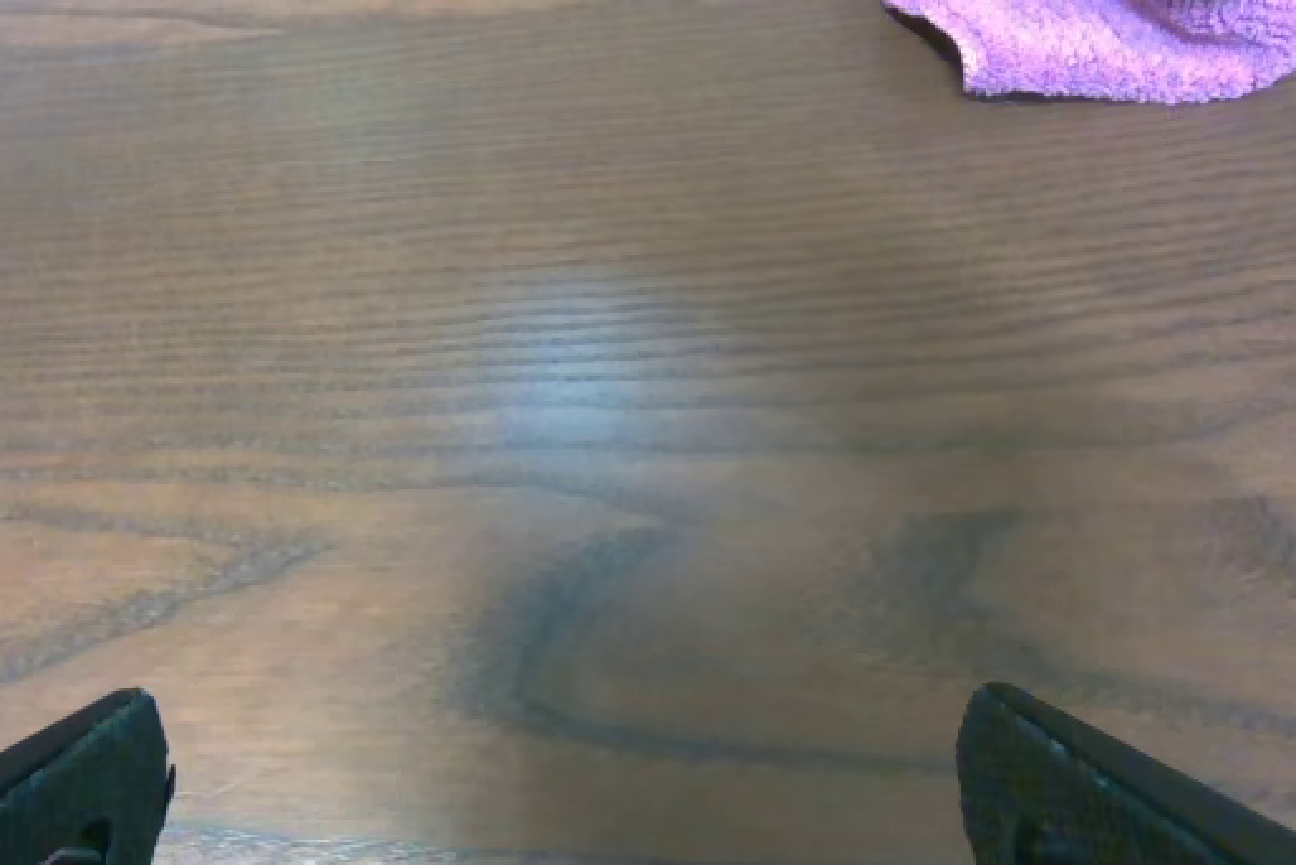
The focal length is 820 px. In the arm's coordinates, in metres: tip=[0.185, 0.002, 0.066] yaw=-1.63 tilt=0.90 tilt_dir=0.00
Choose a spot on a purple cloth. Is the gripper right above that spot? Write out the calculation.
Purple cloth: at (1166, 51)
Going straight down, the gripper lands at: (575, 799)
Error right in the image ≈ 0.166 m
Error up in the image ≈ 0.192 m
Image right, in the arm's axes = (cos(yaw), sin(yaw)) = (cos(-1.63), sin(-1.63)) = (-0.059, -0.998)
Image up, in the arm's axes = (-sin(yaw), cos(yaw)) = (0.998, -0.059)
Move = error right × image right + error up × image up = 0.166 × (-0.059, -0.998) + 0.192 × (0.998, -0.059) = (0.182, -0.177) m
Goal = tip + move = (0.185, 0.002) + (0.182, -0.177) = (0.367, -0.175) m
Length of the move = √(0.182² + (-0.177)²) = 0.254 m
Lined up (within 0.02 m)? 0.254 ≥ 0.02, so no
